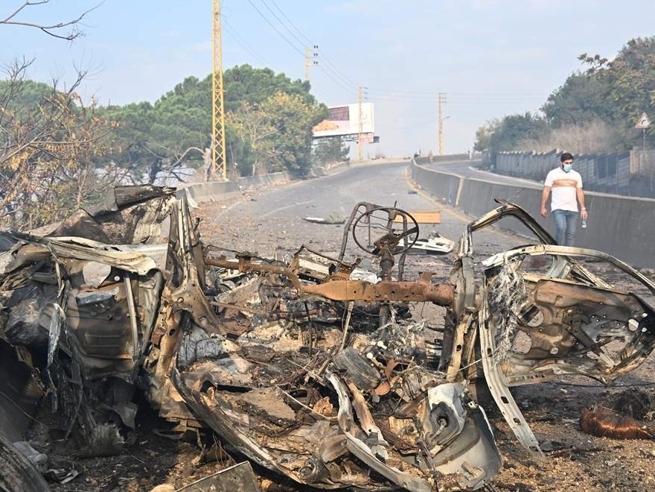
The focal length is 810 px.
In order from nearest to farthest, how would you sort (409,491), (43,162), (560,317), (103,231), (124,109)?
(409,491) → (560,317) → (103,231) → (43,162) → (124,109)

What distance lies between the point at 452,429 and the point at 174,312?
194cm

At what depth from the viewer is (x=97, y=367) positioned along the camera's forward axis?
5.23 meters

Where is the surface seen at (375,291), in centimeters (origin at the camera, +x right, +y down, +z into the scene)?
(30, 28, 499)

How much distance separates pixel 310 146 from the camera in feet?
227

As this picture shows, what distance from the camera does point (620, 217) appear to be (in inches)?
531

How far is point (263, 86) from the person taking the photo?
6949 centimetres

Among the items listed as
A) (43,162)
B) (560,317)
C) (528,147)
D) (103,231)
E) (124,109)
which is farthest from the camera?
(528,147)

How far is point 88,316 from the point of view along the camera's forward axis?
526cm

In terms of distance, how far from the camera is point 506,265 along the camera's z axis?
5027 mm

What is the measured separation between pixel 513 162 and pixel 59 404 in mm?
52746

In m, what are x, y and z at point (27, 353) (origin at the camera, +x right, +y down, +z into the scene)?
(-2.19, 0.79, 5.97)

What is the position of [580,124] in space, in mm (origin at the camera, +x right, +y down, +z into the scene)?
(17358, -8336, 54829)

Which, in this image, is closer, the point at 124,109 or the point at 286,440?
the point at 286,440

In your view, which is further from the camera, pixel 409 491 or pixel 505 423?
pixel 505 423

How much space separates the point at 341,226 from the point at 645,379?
45.3ft

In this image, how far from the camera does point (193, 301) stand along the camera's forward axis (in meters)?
5.35

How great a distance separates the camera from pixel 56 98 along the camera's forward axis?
20.7 m

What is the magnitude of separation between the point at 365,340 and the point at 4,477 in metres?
2.33

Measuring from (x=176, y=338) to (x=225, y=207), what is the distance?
77.4 feet

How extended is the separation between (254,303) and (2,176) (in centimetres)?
1344

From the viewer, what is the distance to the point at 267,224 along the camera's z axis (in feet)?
69.7

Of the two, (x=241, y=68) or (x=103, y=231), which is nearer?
(x=103, y=231)
